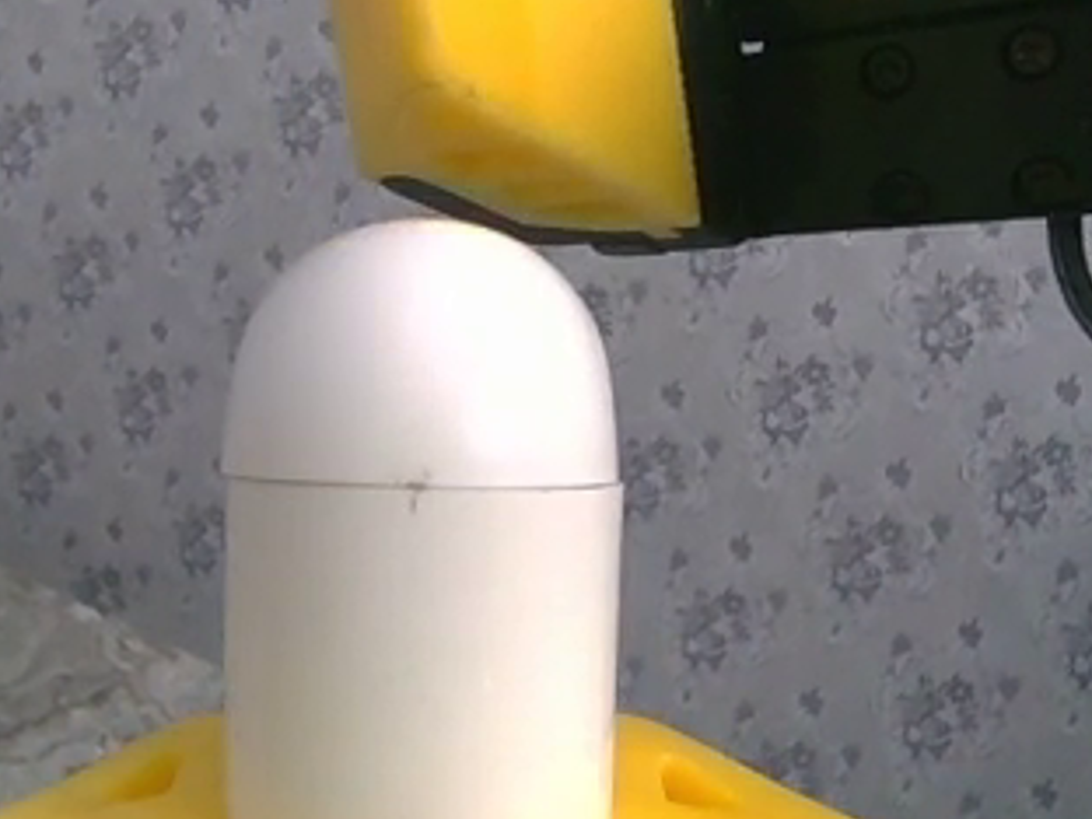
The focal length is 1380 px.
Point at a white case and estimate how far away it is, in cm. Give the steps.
Location: (418, 614)
Opposite edges: (229, 624), (617, 624)
Size in the image = 617 - 229 = 388 px
Actual size ≈ 2.0 cm
Depth = focal length * actual size / size in the image = 1380 * 2.0 / 388 = 7.1 cm
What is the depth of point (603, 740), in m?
0.071
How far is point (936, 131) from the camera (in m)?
0.143
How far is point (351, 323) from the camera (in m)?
0.071
